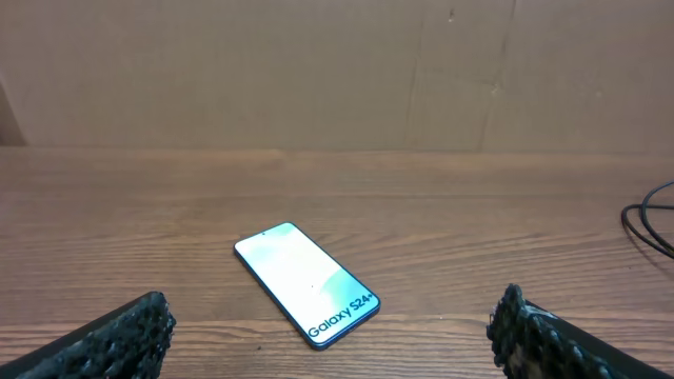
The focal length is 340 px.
How far is the plain brown cardboard wall @ [315, 73] located from the surface at [278, 275]? (in centimeters) Answer in a sentence.

A string stretched from the plain brown cardboard wall @ [315, 73] to the surface at [278, 275] would measure 35.3 centimetres.

whats closer to the camera the surface at [589, 283] or the plain brown cardboard wall @ [315, 73]
Answer in a sentence.

Looking at the surface at [589, 283] and the plain brown cardboard wall @ [315, 73], what sits nearer the lens is the surface at [589, 283].

How far back from the lens is the surface at [495, 303]? (in centimeters) Answer in a sentence.

The picture puts the surface at [495, 303] at a depth of 32.0 centimetres.

